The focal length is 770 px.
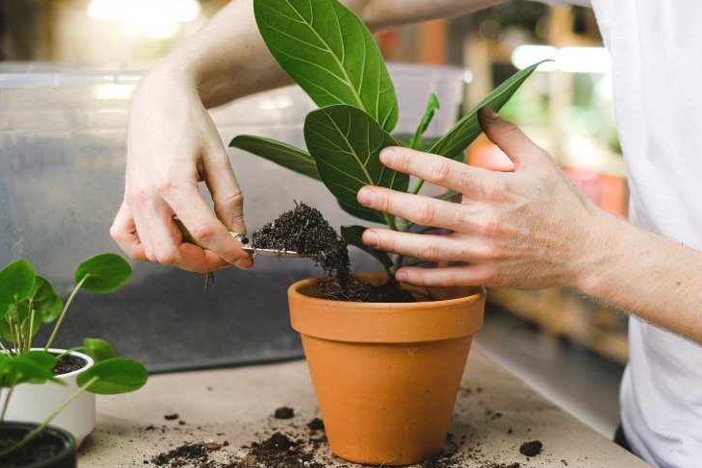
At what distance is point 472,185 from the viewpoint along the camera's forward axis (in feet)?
2.42

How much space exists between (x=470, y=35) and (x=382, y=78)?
313cm

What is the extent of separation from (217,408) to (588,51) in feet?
9.50

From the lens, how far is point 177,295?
1109 millimetres

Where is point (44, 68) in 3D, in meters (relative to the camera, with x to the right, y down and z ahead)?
(-0.55, -0.30, 1.38)

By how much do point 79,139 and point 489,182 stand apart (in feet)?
1.89

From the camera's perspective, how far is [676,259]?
2.46ft

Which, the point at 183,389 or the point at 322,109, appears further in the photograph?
the point at 183,389

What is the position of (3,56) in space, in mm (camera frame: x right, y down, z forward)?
(-1123, -574, 2486)

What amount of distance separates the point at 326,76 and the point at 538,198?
265 millimetres

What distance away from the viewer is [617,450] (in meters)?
0.88

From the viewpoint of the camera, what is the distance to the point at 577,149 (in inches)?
137

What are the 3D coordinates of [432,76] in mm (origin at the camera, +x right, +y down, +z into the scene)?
(129, -248, 1209)

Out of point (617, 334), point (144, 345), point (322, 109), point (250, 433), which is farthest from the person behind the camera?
point (617, 334)

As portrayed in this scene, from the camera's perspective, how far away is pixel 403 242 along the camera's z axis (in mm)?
761

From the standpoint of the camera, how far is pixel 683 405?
0.92 meters

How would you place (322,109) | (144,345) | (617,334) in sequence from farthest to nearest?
(617,334), (144,345), (322,109)

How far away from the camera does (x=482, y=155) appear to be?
357 cm

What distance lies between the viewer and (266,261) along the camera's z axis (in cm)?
115

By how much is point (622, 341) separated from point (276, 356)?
2.41m

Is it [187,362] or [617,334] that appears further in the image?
[617,334]

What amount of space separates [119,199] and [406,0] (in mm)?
496

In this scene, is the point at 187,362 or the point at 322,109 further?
the point at 187,362
